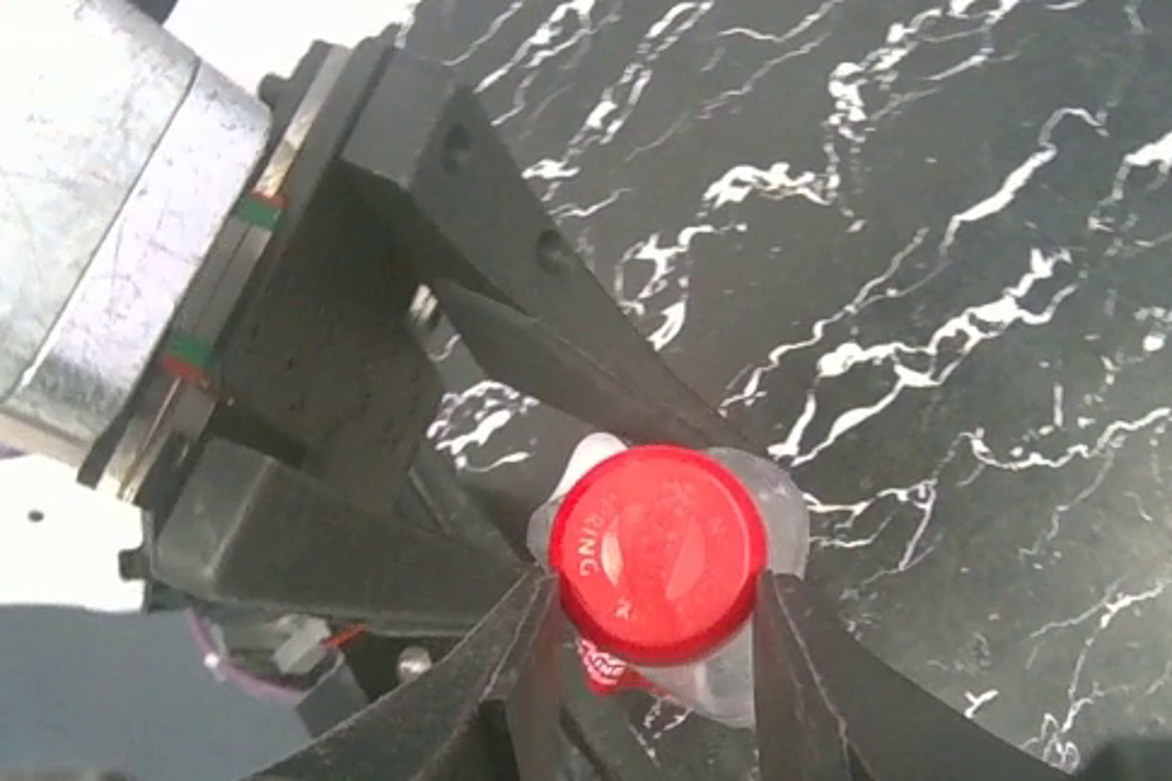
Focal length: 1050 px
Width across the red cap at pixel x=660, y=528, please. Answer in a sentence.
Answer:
The width of the red cap at pixel x=660, y=528 is 1.2 in.
